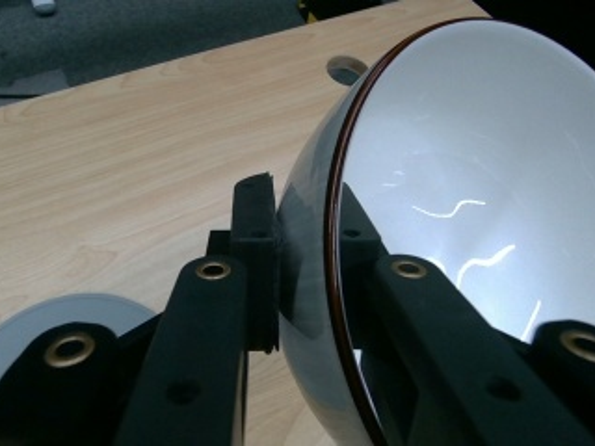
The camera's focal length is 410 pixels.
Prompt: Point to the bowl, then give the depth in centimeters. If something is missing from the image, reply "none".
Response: [484, 203], 17.3 cm

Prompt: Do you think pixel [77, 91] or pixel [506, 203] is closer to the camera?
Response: pixel [506, 203]

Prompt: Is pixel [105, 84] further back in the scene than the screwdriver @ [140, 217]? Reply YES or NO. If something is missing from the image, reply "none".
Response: none

